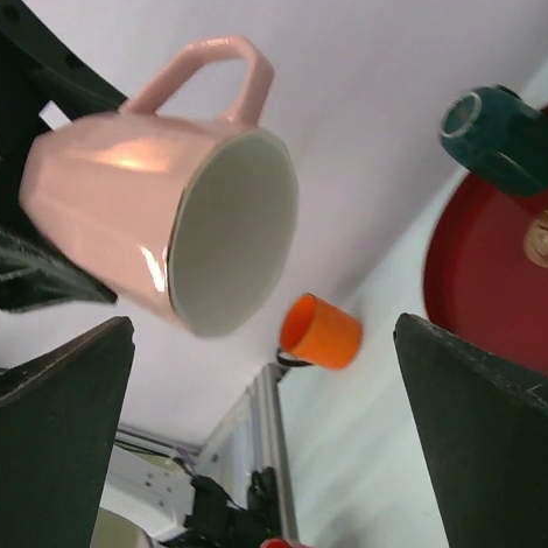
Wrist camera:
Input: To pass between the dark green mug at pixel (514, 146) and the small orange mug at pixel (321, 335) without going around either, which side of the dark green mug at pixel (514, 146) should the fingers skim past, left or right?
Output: Left.
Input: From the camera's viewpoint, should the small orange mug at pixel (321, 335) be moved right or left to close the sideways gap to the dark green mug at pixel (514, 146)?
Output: Right.
